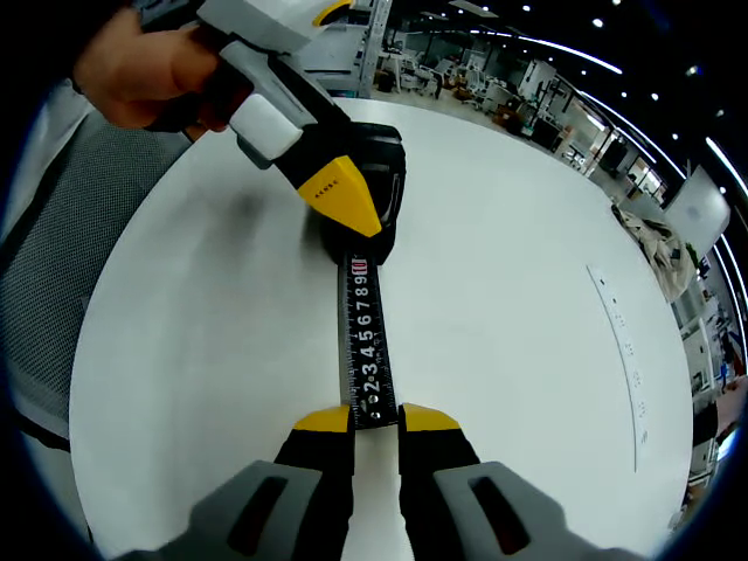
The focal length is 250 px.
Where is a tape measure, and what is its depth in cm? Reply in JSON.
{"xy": [365, 339], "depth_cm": 13.2}
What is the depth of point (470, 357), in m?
0.157
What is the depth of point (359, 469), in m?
0.108
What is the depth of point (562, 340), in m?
0.179
